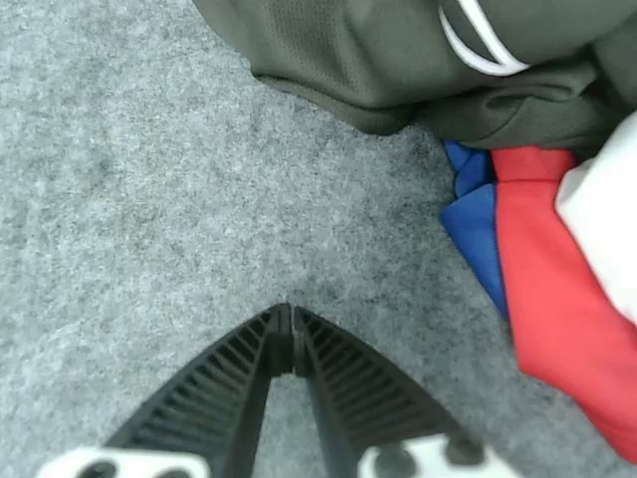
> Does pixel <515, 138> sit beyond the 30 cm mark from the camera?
nope
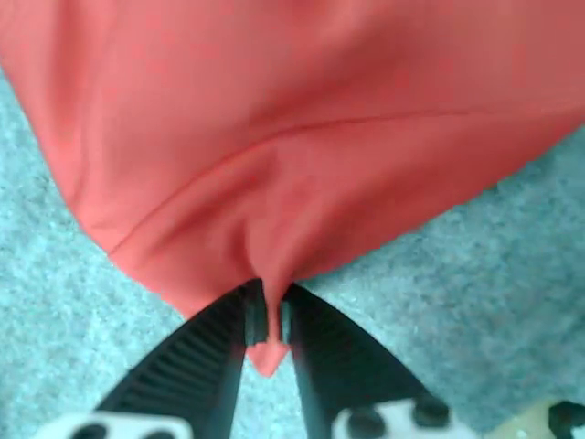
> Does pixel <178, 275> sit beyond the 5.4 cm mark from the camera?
yep
